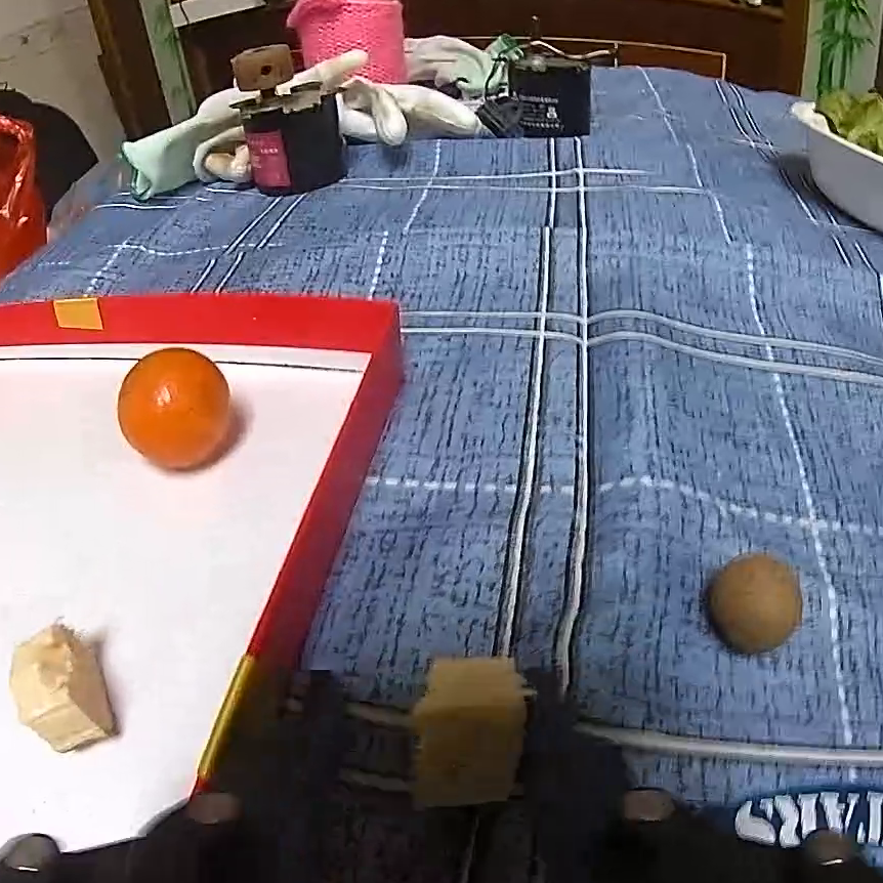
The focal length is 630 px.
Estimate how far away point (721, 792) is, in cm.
9.9
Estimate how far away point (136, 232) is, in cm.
26.6
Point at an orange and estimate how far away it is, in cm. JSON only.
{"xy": [174, 410], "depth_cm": 14.1}
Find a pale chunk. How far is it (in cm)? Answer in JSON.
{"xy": [61, 688], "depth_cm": 9.9}
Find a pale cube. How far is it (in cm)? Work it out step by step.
Location: (466, 745)
Edges: (412, 734), (526, 731)
Size in pixels = sqrt((526 - 412)^2 + (734 - 731)^2) = 114 px
Actual size: about 1.8 cm
Distance from the camera = focal length * actual size / size in pixels = 630 * 1.8 / 114 = 9.9 cm
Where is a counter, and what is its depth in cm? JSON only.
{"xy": [664, 384], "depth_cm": 16.7}
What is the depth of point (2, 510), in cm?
15.1
